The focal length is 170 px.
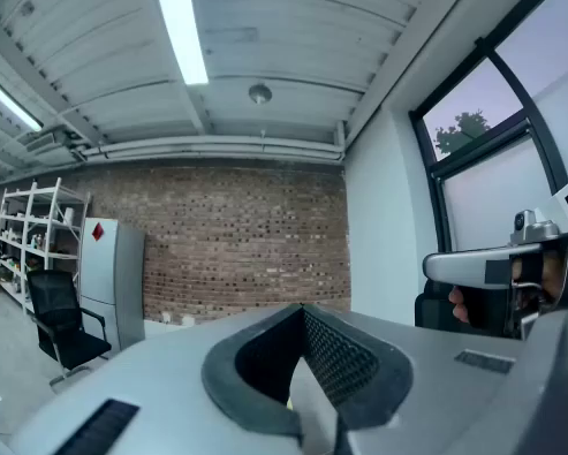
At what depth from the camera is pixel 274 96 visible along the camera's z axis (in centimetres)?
155.5

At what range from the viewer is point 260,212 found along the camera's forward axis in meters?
2.10

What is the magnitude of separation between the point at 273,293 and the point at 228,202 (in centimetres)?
120.8

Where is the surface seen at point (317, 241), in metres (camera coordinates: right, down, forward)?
(0.410, 0.172, 2.108)

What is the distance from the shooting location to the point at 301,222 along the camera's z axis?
6.975 feet

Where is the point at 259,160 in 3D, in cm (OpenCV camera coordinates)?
(-32.8, -88.2, 220.6)

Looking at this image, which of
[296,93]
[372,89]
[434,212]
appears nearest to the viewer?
[434,212]

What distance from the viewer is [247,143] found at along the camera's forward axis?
1876 millimetres

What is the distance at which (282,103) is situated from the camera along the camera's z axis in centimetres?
164.9

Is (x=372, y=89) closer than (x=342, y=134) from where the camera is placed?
Yes

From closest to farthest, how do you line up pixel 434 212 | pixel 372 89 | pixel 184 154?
pixel 434 212, pixel 372 89, pixel 184 154

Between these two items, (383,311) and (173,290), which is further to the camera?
(173,290)

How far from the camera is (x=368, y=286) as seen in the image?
1.66m

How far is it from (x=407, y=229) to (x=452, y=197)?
1.489 ft

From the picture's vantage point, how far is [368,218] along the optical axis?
1.71 meters

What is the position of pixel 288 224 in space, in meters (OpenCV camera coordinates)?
(0.055, -0.042, 2.109)

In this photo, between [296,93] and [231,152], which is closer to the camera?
[296,93]

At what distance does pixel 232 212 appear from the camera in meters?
2.06

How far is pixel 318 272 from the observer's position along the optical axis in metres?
2.05

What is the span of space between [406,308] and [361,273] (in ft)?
2.43

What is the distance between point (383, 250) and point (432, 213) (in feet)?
1.78

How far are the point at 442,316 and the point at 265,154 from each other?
225.8cm

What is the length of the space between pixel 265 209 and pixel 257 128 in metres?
1.08
